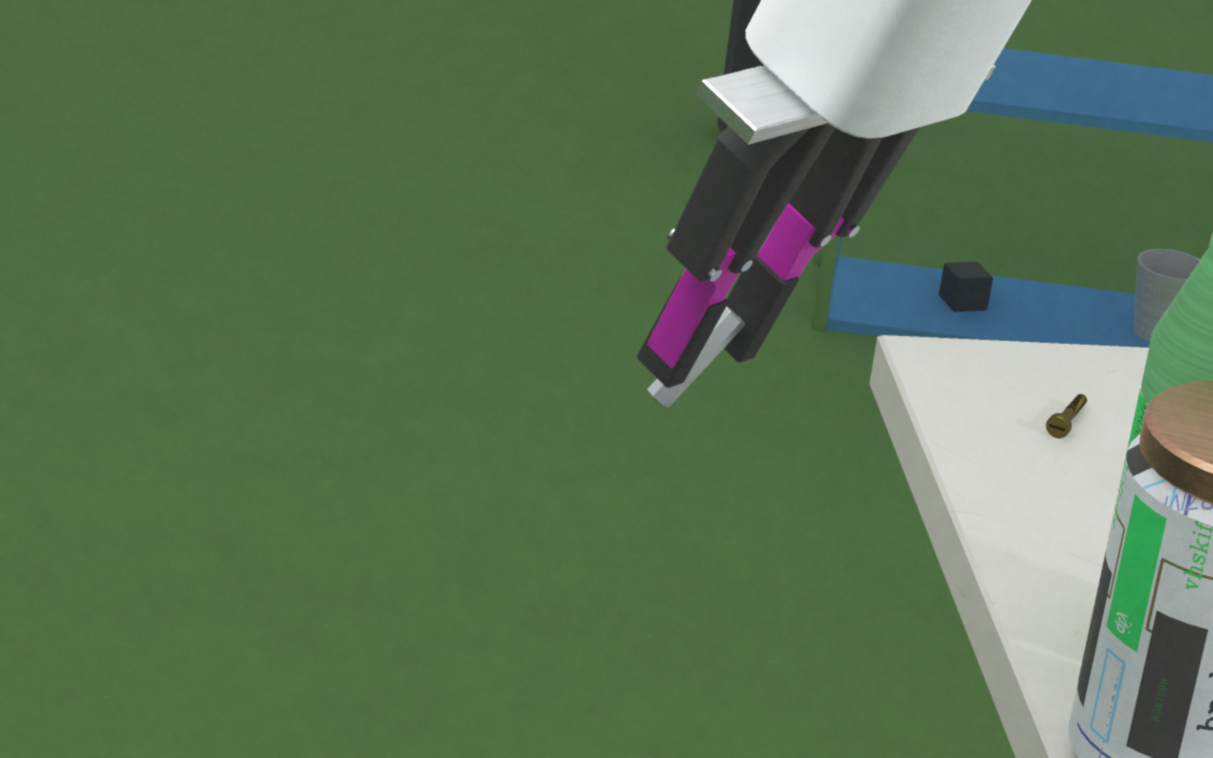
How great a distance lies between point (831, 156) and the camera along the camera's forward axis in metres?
0.916

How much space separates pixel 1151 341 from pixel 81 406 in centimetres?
172.3

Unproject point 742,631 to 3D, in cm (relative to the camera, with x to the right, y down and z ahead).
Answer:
(11.5, 21.3, 249.8)

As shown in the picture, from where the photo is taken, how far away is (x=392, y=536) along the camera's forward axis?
2575 millimetres

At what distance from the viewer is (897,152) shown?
926 mm

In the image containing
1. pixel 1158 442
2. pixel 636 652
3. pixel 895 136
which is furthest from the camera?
pixel 636 652

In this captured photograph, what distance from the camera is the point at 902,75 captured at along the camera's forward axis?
33.17 inches

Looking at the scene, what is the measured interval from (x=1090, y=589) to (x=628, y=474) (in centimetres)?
148.5

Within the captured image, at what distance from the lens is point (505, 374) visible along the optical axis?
2867 millimetres

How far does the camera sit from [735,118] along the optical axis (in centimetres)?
84.1

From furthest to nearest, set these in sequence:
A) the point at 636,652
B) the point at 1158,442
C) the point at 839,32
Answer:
the point at 636,652
the point at 1158,442
the point at 839,32

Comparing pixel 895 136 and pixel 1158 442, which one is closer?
pixel 895 136

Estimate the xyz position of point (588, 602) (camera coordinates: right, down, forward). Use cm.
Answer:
(-1.6, 19.0, 251.4)

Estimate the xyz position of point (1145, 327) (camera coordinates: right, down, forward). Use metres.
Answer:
(0.556, -0.053, 3.054)

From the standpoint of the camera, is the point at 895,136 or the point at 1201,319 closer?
the point at 895,136

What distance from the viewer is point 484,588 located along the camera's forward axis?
2.515m

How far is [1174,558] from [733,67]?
2382 millimetres

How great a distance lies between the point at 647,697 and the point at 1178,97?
3.153 feet

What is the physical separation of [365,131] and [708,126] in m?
0.412

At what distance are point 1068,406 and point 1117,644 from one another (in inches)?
11.89

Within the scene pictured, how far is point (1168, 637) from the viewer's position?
1.068 metres

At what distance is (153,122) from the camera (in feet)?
10.886
